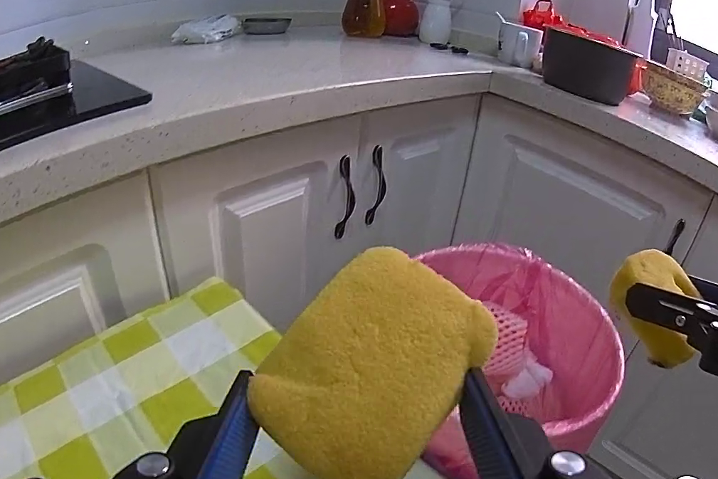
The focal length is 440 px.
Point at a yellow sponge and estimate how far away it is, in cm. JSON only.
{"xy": [364, 376], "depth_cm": 11.2}
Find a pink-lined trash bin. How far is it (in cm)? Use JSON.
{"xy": [570, 335], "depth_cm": 42.9}
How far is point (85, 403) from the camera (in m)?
0.33
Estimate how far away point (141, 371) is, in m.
0.37
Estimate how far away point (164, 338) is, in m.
0.41
